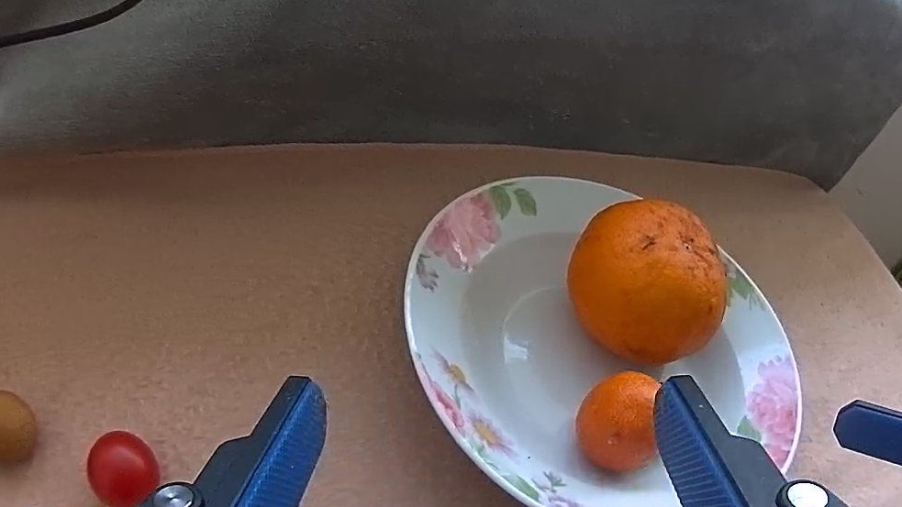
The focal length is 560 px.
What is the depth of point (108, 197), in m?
0.219
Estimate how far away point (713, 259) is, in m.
0.223
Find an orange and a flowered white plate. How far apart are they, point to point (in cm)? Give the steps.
Orange: pixel (646, 274), depth ≈ 20.9 cm
Flowered white plate: pixel (503, 357), depth ≈ 22.1 cm
Gap in the image plane ≈ 6.4 cm
Depth gap = 22.1 - 20.9 = 1.2 cm
Straight-line distance = √(gap in the image plane² + depth gap²) = √(6.4² + 1.2²) = 6.5 cm
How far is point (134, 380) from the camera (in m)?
0.172
